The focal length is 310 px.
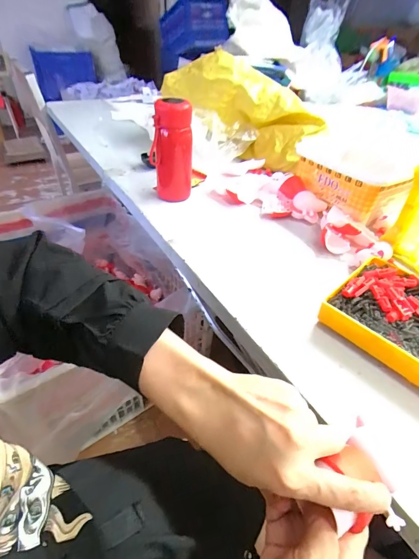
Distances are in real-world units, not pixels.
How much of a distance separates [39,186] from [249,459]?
2.736m

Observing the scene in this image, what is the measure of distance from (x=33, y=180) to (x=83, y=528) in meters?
2.784

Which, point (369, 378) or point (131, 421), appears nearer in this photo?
point (369, 378)

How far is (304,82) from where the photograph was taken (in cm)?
139.2

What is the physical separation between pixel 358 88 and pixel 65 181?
6.686ft

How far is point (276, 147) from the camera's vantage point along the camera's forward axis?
2.453 feet

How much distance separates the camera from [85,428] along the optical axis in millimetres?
769

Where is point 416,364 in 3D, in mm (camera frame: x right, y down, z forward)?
(217, 89, 321)

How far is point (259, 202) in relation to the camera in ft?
2.098

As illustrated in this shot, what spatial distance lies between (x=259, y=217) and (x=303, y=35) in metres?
1.275

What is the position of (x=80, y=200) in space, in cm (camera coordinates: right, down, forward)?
(-60.1, -37.0, 142.8)

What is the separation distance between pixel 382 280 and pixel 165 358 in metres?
0.314

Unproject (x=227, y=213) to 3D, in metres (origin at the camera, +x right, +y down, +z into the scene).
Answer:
(0.038, -0.140, 0.646)

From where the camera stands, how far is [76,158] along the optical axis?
158.7cm

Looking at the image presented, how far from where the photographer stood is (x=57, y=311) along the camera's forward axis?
9.78 inches

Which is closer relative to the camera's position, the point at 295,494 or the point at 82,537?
the point at 295,494

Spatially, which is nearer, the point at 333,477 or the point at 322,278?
the point at 333,477

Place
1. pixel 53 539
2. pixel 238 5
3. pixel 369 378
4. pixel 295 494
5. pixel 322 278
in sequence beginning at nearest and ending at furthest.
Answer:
pixel 295 494
pixel 53 539
pixel 369 378
pixel 322 278
pixel 238 5

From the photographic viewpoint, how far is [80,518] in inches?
10.42

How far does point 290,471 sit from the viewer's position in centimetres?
19.0

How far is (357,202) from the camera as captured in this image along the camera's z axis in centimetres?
54.5

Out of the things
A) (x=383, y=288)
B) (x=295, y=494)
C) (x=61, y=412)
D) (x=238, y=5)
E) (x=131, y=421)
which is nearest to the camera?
(x=295, y=494)

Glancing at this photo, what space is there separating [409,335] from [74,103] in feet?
4.782
